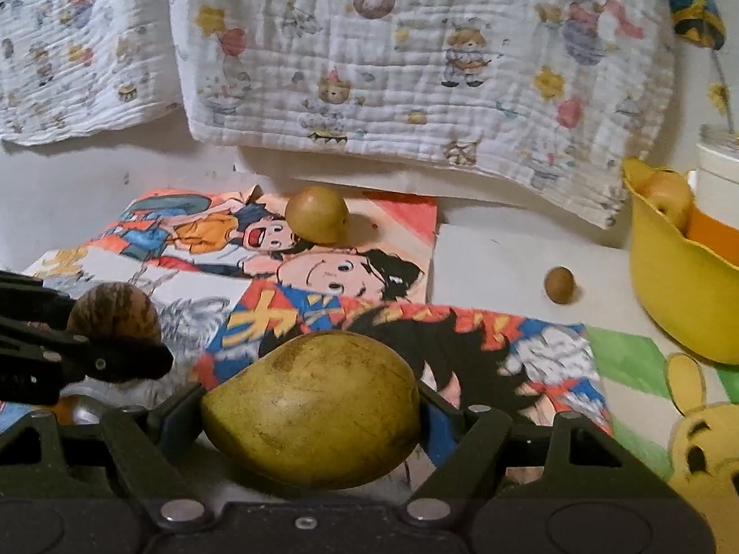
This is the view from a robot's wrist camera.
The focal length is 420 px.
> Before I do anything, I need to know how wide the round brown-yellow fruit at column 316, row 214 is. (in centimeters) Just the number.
6.2
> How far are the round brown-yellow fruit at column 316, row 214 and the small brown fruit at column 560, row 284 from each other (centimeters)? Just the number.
21.9
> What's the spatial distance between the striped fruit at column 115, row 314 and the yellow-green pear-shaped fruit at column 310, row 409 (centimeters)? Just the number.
11.5
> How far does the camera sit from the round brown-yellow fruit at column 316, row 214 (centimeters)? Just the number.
37.5
